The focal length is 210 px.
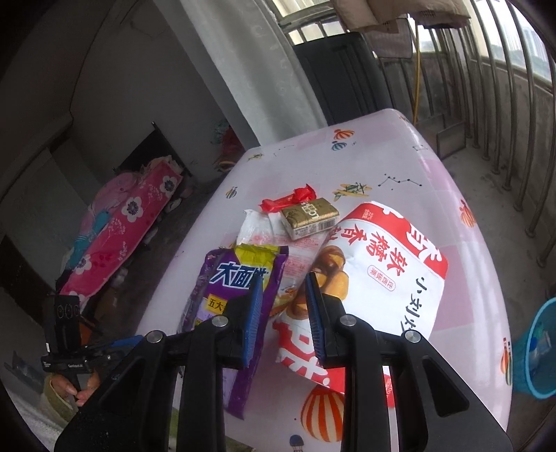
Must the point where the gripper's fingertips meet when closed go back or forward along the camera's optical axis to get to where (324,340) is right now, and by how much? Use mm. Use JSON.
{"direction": "back", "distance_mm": 57}

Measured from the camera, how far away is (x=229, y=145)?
1.388 meters

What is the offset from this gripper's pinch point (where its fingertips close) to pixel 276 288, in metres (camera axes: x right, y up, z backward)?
(-0.011, -0.036, -0.119)

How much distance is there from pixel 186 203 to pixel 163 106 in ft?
3.616

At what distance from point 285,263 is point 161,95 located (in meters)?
2.282

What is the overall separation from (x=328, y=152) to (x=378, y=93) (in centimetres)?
61.6

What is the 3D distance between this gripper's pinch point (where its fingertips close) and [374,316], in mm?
78

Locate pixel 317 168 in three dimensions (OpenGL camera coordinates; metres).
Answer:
(0.074, 0.133, -0.460)

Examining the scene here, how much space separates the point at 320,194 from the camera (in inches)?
15.19

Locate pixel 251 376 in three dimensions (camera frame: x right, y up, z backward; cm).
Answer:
(-3.7, -16.8, -19.7)

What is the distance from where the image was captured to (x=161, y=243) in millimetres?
1739

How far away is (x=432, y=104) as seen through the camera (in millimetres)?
1083

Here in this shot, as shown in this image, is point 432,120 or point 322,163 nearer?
point 322,163

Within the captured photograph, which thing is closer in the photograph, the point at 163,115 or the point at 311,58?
the point at 311,58

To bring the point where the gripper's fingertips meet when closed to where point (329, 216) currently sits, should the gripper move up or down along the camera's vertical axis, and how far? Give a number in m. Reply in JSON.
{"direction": "up", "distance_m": 0.053}

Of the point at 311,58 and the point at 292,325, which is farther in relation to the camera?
the point at 311,58

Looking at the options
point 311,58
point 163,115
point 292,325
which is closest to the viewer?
point 292,325

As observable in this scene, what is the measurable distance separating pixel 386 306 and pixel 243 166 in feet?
1.999

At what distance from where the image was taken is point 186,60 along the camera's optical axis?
1306mm

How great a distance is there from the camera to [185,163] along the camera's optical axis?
85.69 inches

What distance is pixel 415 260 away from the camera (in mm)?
171

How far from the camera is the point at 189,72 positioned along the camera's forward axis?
1392 mm

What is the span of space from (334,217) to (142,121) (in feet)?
8.639

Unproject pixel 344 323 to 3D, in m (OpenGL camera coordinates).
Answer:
(0.024, -0.038, -0.076)

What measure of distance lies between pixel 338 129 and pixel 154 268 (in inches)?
64.91

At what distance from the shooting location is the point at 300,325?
5.17 inches

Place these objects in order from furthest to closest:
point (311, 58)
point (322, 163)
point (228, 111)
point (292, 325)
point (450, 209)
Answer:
point (228, 111)
point (311, 58)
point (322, 163)
point (450, 209)
point (292, 325)
